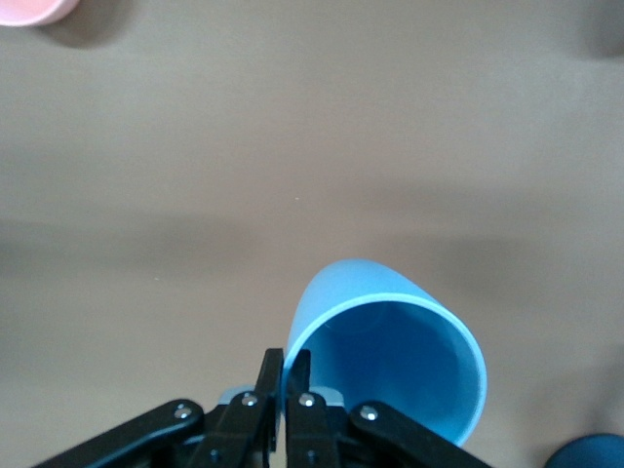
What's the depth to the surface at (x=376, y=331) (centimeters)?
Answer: 25.6
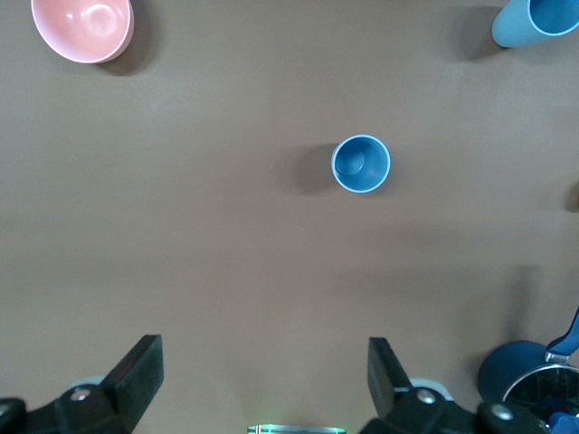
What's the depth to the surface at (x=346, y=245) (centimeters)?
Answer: 60.9
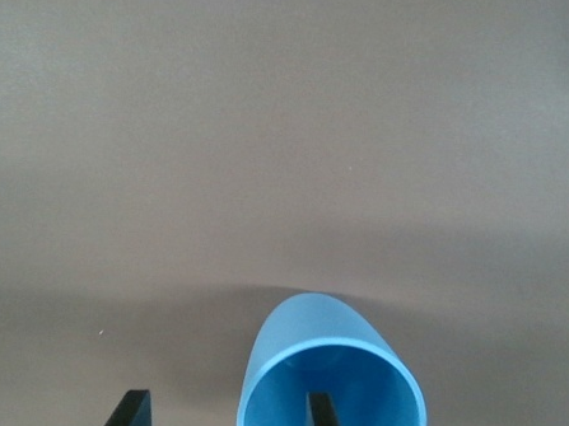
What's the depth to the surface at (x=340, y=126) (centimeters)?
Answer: 28.7
